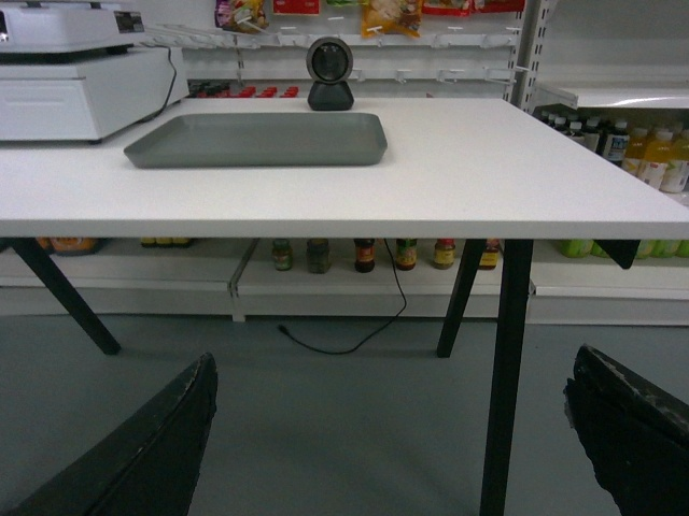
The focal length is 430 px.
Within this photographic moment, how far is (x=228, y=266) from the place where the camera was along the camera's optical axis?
1451 mm

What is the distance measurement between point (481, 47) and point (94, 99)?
1.171 m

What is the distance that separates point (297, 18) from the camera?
1338mm

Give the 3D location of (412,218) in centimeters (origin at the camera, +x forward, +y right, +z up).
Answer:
(42.6, 6.2, 4.5)

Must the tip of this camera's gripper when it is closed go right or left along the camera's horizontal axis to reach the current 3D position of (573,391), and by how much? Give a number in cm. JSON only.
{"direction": "right", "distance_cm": 4.2}

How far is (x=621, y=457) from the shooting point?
81 millimetres

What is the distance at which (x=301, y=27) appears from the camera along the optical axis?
134.9 cm

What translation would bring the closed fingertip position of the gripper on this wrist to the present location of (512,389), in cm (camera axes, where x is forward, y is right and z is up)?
(63.9, 27.5, -19.8)

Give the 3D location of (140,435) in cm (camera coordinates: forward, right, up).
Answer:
(7.3, -3.6, -3.0)

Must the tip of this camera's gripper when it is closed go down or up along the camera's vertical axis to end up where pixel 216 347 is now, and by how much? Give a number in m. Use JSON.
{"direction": "down", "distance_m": 0.244}

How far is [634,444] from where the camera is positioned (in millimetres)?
78

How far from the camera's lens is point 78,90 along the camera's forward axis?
603 mm

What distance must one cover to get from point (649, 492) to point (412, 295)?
1303mm

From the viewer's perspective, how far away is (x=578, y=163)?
57.2 centimetres

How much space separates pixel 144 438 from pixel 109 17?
84.7 cm

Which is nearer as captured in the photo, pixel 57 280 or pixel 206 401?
pixel 206 401

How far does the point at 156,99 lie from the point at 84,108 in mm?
231

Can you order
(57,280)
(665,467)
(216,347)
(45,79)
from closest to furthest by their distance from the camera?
1. (665,467)
2. (45,79)
3. (57,280)
4. (216,347)

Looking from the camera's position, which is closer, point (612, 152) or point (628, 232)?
point (628, 232)

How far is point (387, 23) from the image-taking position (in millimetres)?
1302

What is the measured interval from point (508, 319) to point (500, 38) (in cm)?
104.9

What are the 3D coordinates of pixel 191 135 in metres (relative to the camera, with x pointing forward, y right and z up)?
(0.693, -0.257, 0.207)

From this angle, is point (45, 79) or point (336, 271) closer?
point (45, 79)

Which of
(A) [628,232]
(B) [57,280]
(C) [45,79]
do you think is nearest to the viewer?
(A) [628,232]

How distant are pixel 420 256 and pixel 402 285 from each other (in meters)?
0.190

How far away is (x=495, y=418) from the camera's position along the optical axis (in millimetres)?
761

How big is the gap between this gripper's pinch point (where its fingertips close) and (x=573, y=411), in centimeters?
4.4
